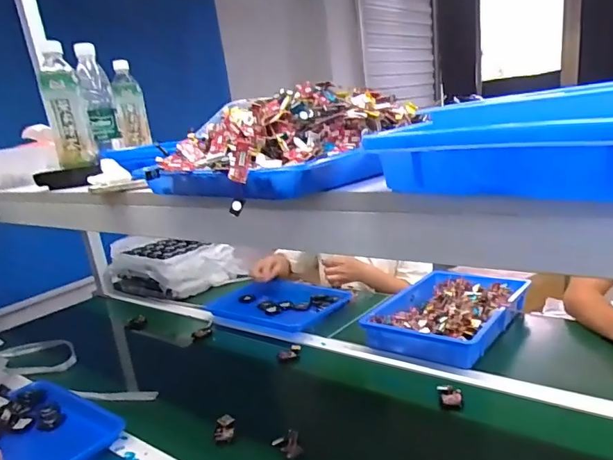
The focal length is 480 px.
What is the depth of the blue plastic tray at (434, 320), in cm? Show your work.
Edge pixels: (359, 326), (529, 283)
Real size ~ 39.1 cm
Apparent size = sqrt((529 - 359)**2 + (326 - 283)**2) = 175 px
Depth = focal length * real size / apparent size = 480 * 39.1 / 175 = 107.2 cm
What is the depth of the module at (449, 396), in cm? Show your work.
Edge pixels: (438, 398), (463, 398)
Real size ~ 4.3 cm
Apparent size = 463 - 438 = 25 px
Depth = focal length * real size / apparent size = 480 * 4.3 / 25 = 82.6 cm
